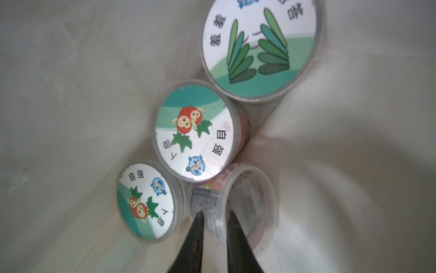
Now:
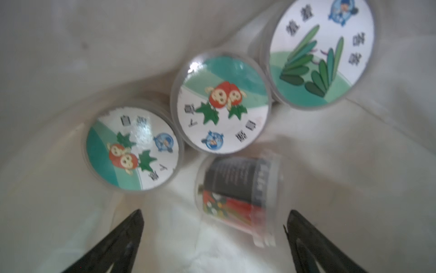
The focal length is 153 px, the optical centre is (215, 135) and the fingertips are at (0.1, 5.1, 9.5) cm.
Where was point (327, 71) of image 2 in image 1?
[273, 43]
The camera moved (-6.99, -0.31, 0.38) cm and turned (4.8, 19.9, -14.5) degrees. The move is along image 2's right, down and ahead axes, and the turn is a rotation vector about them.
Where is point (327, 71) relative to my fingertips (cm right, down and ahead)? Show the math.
Match in image 1: (273, 43)
Lens distortion: small
Without the rotation = (273, 43) rotated by (-4.8, -19.9, 14.5) degrees = (233, 75)
Parallax in x = 233 - 327 = -94 px
Pixels from centre = 233 - 215 = 18 px
Depth = (focal length * move right - pixels from centre * move ahead) / parallax = (153 * (-6.99) - 18 * 0.38) / (-94) = (-1069.47 - 6.84) / (-94) = -1076.31 / (-94) = 11.5 cm
Right of the camera: about 8.4 cm
Down from the camera: about -4.5 cm
From the fingertips = (right, down, depth) - fingertips = (8.4, -4.5, 11.5) - (0.1, 5.1, 9.5) = (8.3, -9.6, 2.0) cm
If I closed now, would that point be between the fingertips? no
